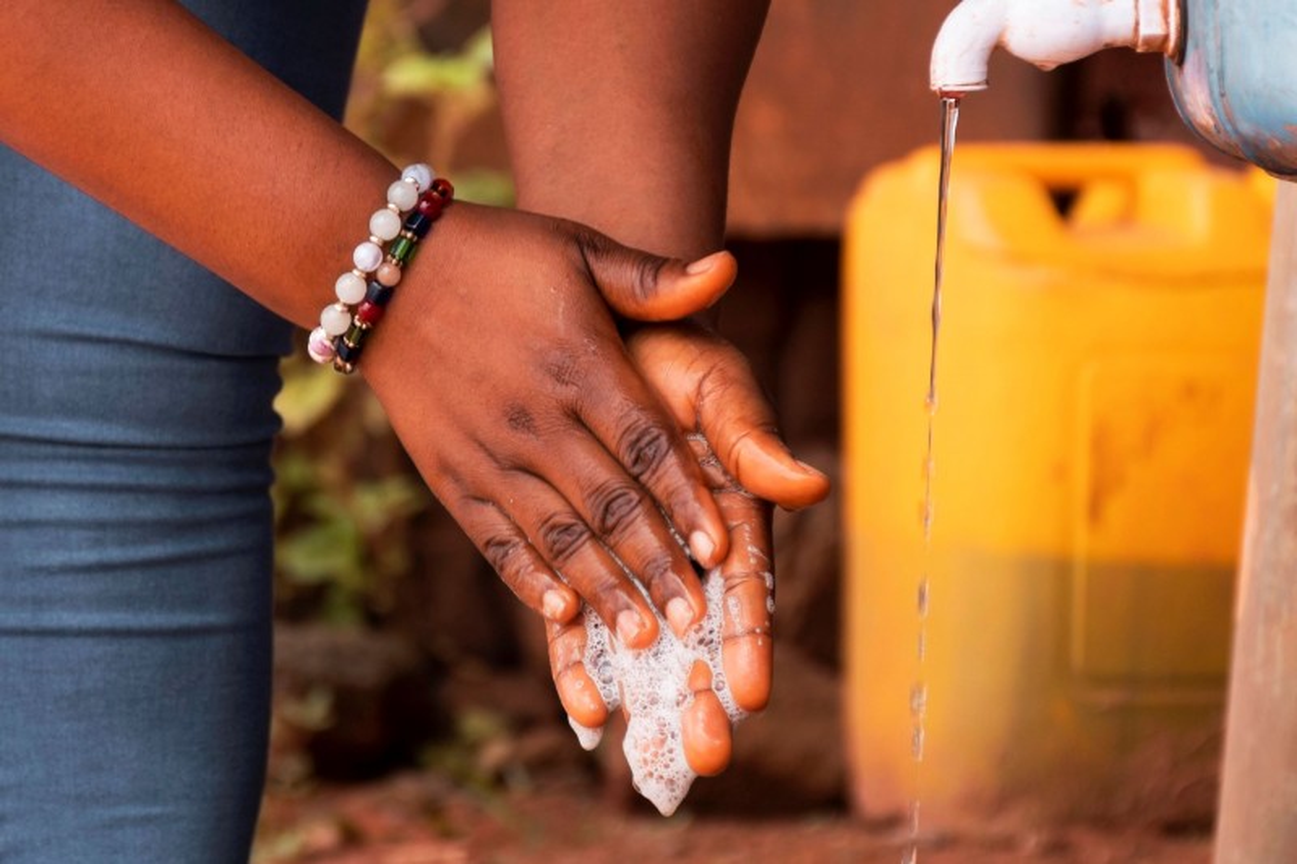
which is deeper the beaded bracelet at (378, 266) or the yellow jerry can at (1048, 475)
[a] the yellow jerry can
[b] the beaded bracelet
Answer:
a
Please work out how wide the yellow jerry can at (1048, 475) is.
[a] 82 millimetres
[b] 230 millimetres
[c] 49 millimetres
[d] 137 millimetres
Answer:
b
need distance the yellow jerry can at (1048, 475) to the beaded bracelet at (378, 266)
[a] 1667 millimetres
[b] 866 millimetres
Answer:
b
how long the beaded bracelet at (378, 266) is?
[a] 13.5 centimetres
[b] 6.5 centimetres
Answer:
b
